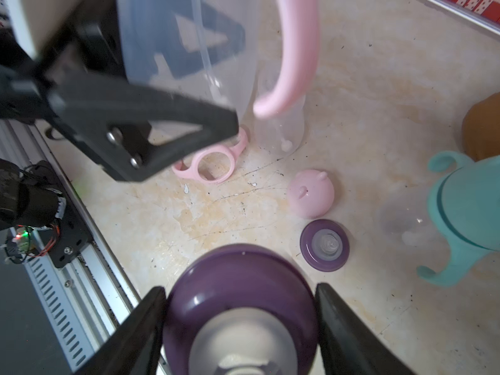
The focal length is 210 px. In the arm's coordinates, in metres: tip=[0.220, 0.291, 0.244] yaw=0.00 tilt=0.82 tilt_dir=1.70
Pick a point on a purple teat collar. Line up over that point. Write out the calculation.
Purple teat collar: pixel (228, 276)
Spot straight below the gripper: (239, 304)
Error right in the image ≈ -0.002 m
Error up in the image ≈ 0.011 m
Image right, in the arm's axes = (cos(yaw), sin(yaw)) = (cos(0.00), sin(0.00)) = (1.000, 0.000)
Image up, in the arm's axes = (-sin(yaw), cos(yaw)) = (0.000, 1.000)
Move = error right × image right + error up × image up = -0.002 × (1.000, 0.000) + 0.011 × (0.000, 1.000) = (-0.002, 0.011) m
Target = tip + move = (0.220, 0.291) + (-0.002, 0.011) = (0.218, 0.302) m
Length of the move = √((-0.002)² + 0.011²) = 0.011 m
Lined up to begin with (within 0.02 m)? 0.011 < 0.02, so yes
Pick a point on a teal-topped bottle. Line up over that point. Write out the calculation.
Teal-topped bottle: pixel (481, 207)
Spot straight below the gripper: (239, 304)
Error right in the image ≈ 0.173 m
Error up in the image ≈ 0.055 m
Image right, in the arm's axes = (cos(yaw), sin(yaw)) = (cos(0.00), sin(0.00)) = (1.000, 0.000)
Image up, in the arm's axes = (-sin(yaw), cos(yaw)) = (0.000, 1.000)
Move = error right × image right + error up × image up = 0.173 × (1.000, 0.000) + 0.055 × (0.000, 1.000) = (0.173, 0.055) m
Target = tip + move = (0.220, 0.291) + (0.173, 0.055) = (0.393, 0.346) m
Length of the move = √(0.173² + 0.055²) = 0.182 m
Lined up to begin with (within 0.02 m)? 0.182 ≥ 0.02, so no
